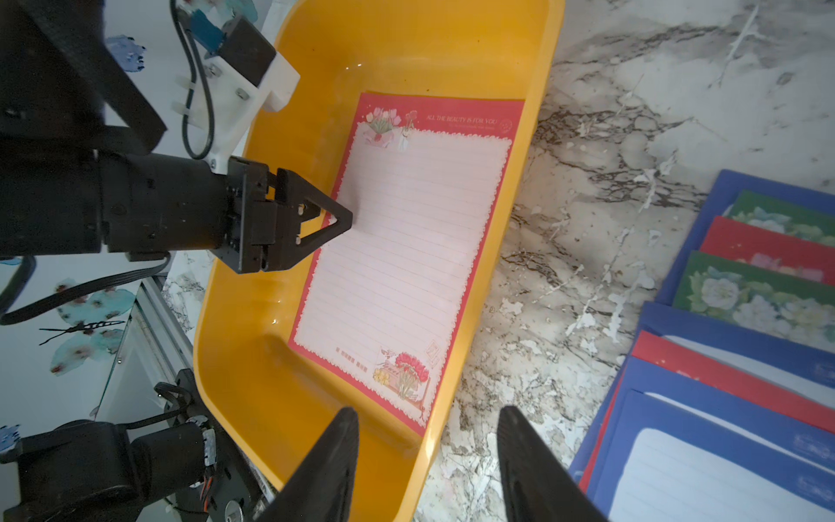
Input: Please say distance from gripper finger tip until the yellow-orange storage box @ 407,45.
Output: around 27.8 centimeters
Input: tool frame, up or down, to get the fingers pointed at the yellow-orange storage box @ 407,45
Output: up
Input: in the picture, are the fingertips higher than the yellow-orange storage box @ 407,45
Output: no
